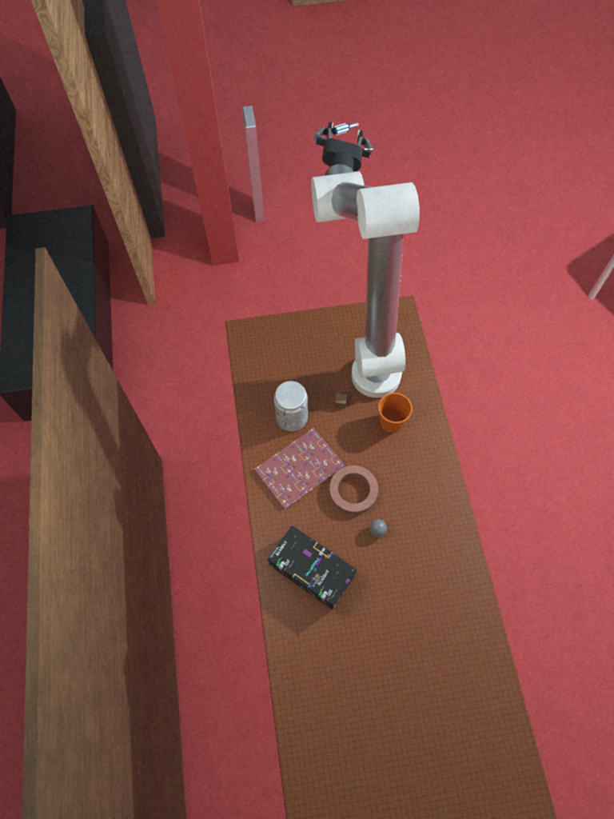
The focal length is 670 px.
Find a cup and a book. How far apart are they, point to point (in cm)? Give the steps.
Cup: pixel (394, 411), depth ≈ 168.0 cm
Book: pixel (299, 468), depth ≈ 161.5 cm
Offset across the image ≈ 27.3 cm
Depth offset = 168.0 − 161.5 = 6.5 cm
Total distance = √(offset across the image² + depth offset²) = √(27.3² + 6.5²) = 28.1 cm
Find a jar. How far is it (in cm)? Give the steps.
Position in the image: (291, 405)
Opposite edges: (275, 405), (307, 405)
Size in the image = 307 − 275 = 32 px
Physical size ≈ 7.5 cm
Depth = focal length × physical size ÷ size in the image = 670 × 7.5 ÷ 32 = 157.0 cm
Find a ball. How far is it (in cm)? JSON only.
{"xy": [378, 528], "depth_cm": 152.1}
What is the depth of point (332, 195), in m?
1.44
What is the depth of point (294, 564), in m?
1.47
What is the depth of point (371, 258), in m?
1.39
